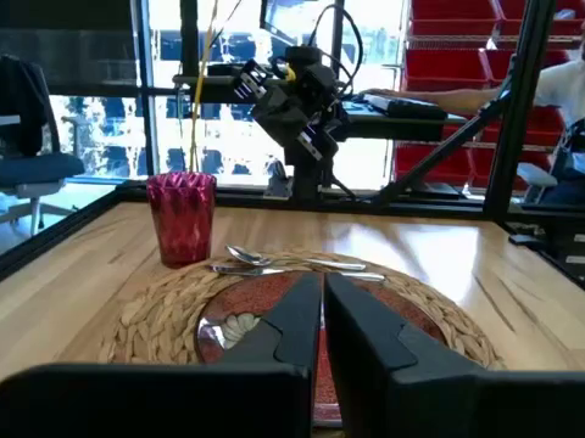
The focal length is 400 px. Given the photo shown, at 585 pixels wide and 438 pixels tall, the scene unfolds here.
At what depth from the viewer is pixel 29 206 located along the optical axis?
2809 mm

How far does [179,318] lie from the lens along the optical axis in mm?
400

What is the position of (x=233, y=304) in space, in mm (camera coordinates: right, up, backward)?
(-60, -86, -396)

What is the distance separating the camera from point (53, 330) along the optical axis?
0.39 meters

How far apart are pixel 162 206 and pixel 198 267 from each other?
0.09 m

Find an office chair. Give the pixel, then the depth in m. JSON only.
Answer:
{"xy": [21, 158], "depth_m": 2.476}

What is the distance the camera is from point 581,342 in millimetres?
396

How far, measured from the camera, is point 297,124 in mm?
573

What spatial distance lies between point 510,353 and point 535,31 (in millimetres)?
540

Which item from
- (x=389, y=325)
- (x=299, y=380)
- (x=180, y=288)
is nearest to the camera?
(x=299, y=380)

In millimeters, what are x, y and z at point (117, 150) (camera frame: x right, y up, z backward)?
(-1473, 579, -3291)

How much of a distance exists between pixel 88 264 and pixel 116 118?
10.079 ft

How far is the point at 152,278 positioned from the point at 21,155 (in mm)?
2660

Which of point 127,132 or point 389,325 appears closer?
point 389,325

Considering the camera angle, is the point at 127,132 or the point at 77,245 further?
the point at 127,132

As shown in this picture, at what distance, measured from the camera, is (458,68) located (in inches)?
96.92

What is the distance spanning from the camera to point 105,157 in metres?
3.29

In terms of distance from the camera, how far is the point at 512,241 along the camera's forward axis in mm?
642
